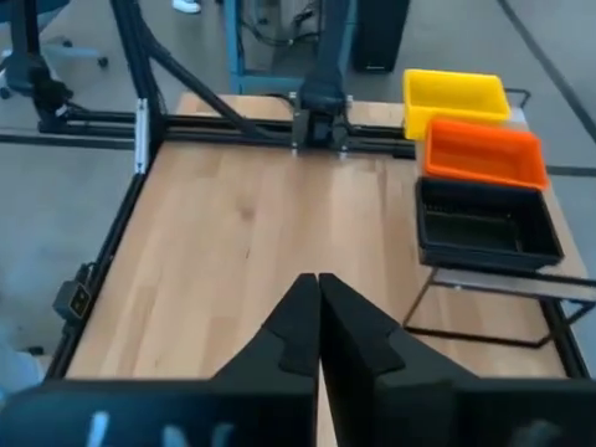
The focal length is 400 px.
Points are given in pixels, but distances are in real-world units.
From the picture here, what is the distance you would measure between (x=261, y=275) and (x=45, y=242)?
1432mm

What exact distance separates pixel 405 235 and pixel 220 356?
0.397m

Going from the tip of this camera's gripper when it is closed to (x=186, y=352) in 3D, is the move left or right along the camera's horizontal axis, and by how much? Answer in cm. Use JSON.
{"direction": "left", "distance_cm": 17.0}

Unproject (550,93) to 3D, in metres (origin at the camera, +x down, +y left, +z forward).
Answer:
(-0.832, -1.616, 2.655)

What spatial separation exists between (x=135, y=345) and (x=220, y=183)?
0.368 metres

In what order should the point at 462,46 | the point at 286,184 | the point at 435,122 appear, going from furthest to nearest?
the point at 462,46, the point at 286,184, the point at 435,122

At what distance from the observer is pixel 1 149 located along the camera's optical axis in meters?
2.072

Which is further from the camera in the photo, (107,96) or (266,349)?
(107,96)

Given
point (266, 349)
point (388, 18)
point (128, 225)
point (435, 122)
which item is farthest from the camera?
point (388, 18)

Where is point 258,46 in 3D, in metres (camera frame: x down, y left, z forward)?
(-1.139, 0.255, 2.553)

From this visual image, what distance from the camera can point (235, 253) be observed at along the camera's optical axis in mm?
708

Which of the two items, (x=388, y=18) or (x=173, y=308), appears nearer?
(x=173, y=308)

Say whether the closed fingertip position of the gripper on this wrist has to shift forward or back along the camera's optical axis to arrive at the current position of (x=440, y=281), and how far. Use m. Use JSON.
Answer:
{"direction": "forward", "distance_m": 0.403}

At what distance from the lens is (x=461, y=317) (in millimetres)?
652

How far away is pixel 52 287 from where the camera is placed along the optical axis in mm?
1524

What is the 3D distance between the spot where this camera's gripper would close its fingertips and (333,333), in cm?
3.1

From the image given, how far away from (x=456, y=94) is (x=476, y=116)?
9.9 centimetres

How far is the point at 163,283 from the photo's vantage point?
661mm

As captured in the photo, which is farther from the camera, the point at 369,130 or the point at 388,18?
the point at 388,18

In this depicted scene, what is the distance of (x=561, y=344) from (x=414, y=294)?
0.218m

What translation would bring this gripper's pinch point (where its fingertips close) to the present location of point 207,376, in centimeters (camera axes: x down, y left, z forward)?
(20.1, 13.2, 45.4)

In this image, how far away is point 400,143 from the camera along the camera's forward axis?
90.9 centimetres

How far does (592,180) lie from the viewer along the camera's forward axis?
2156 millimetres

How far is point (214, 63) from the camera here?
2626 mm

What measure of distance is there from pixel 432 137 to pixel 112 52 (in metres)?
2.905

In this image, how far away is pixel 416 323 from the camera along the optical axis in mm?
640

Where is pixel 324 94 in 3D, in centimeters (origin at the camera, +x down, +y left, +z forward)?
(-24.5, -5.0, 76.7)
